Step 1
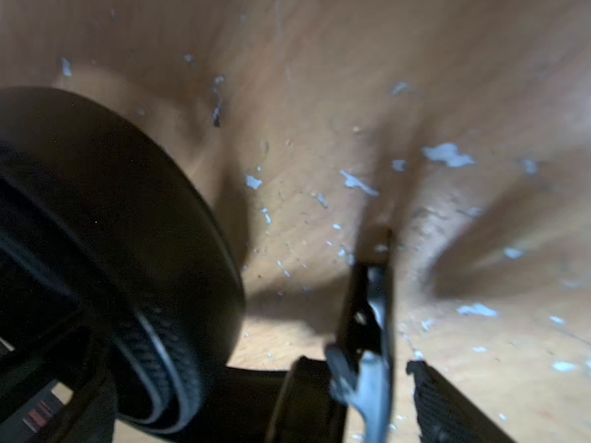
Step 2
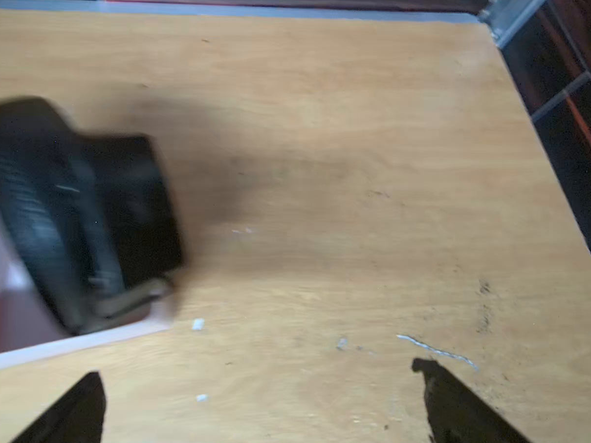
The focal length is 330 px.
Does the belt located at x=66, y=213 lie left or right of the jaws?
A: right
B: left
B
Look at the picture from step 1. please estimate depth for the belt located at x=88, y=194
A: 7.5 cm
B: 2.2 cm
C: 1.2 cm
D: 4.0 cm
A
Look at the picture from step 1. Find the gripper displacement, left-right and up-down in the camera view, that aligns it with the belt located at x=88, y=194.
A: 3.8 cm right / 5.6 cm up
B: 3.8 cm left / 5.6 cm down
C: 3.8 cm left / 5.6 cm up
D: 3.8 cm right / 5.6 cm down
C
